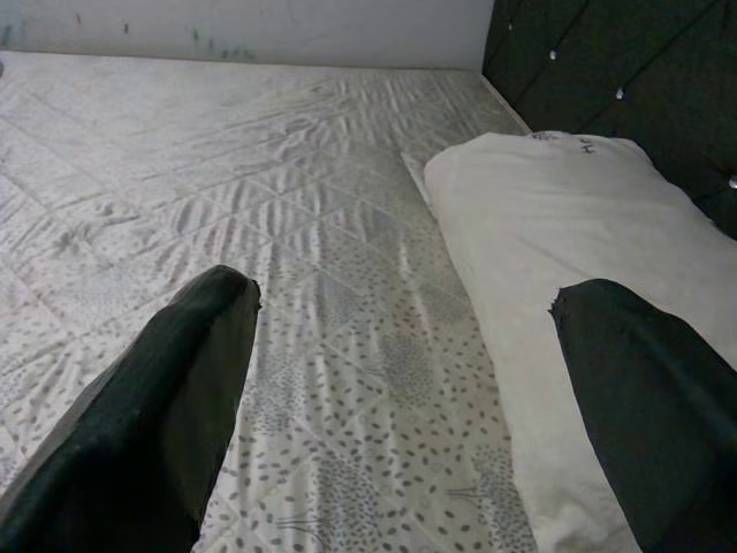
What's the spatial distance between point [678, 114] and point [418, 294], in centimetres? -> 46.4 centimetres.
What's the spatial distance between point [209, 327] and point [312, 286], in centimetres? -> 58.1 centimetres.
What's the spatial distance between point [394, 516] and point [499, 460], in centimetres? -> 12.6 centimetres.
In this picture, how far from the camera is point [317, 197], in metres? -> 0.833 metres.
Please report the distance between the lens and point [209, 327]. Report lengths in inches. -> 3.0 inches.
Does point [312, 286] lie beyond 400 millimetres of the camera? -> Yes.
